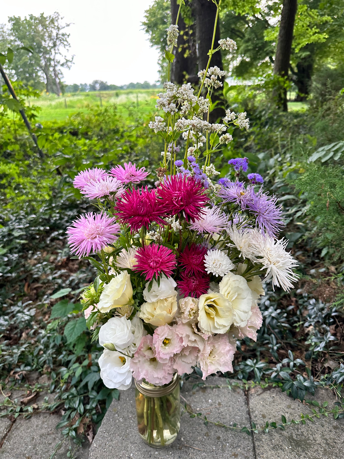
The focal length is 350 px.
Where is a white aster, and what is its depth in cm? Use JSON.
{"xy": [275, 260], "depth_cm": 52.4}
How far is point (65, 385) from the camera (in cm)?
105.1
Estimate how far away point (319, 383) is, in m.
0.92
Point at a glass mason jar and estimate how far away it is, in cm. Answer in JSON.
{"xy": [158, 411], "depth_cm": 72.2}
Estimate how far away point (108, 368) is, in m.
0.59
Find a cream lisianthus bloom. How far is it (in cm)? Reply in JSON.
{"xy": [237, 297], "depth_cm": 53.2}
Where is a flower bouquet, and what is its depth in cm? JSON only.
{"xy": [176, 257], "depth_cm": 56.7}
